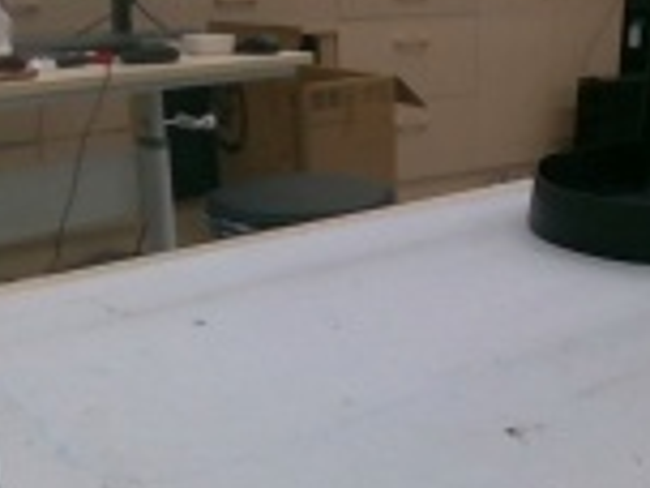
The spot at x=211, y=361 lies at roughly 34.7 centimetres from the camera.
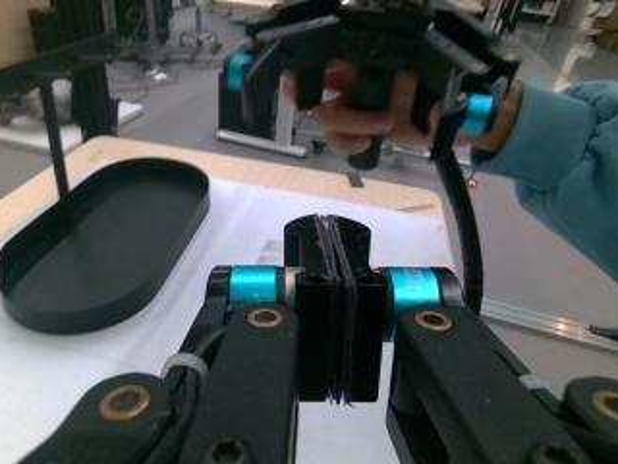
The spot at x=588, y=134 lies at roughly 27.5 centimetres from the camera.
